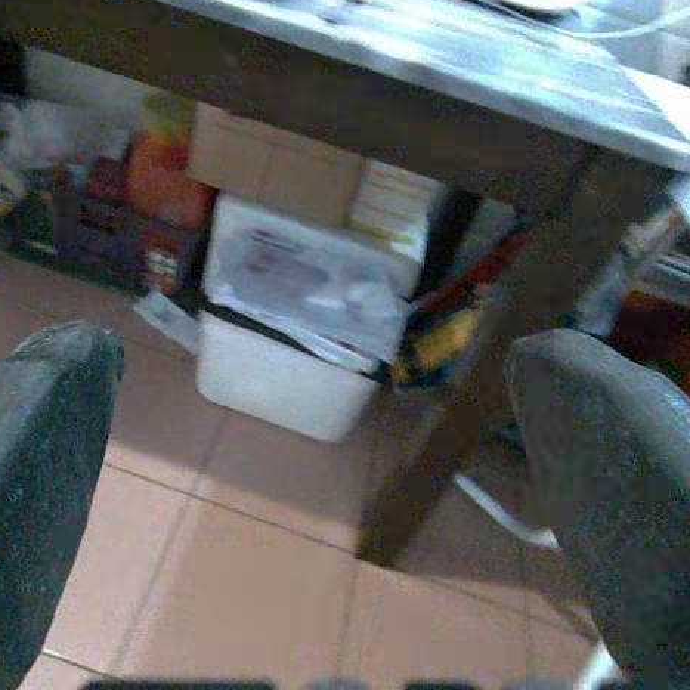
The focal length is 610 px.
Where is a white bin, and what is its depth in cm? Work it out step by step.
Position in the image: (251, 373)
Edge pixels: (200, 353), (360, 416)
Size in pixels = sqrt((360 - 200)^2 + (416 - 353)^2) = 172 px
Real size ≈ 28.8 cm
Distance = focal length * real size / size in pixels = 610 * 28.8 / 172 = 102.1 cm
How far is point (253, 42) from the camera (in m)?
0.51
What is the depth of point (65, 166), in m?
1.19
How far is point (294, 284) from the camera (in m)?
0.97
